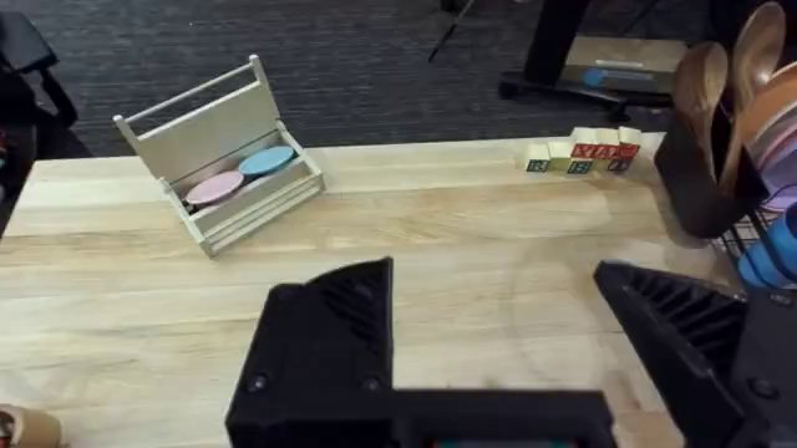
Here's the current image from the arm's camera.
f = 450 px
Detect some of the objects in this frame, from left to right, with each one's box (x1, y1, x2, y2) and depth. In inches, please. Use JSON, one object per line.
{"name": "wooden toolbox", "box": [113, 55, 325, 256], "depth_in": 24.1}
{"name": "pink oval lid", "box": [186, 170, 244, 205], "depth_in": 24.1}
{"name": "light blue oval lid", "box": [238, 146, 294, 175], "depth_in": 25.0}
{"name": "wooden alphabet block", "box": [521, 143, 550, 172], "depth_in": 25.9}
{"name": "wooden alphabet block", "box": [547, 142, 573, 170], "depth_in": 25.9}
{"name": "wooden alphabet block", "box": [568, 158, 593, 174], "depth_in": 26.2}
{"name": "wooden alphabet block", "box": [572, 127, 598, 158], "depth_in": 25.0}
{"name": "wooden alphabet block", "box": [592, 128, 620, 159], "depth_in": 25.0}
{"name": "wooden alphabet block", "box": [606, 158, 633, 172], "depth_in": 26.2}
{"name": "wooden alphabet block", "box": [619, 127, 643, 159], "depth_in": 24.9}
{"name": "black utensil holder", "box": [654, 112, 768, 239], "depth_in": 21.5}
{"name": "wooden spoon", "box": [674, 42, 729, 177], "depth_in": 19.9}
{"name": "wooden spoon", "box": [720, 78, 797, 195], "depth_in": 22.9}
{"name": "wooden spoon", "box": [731, 1, 786, 114], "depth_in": 20.4}
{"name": "blue cup", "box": [737, 204, 797, 289], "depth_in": 21.3}

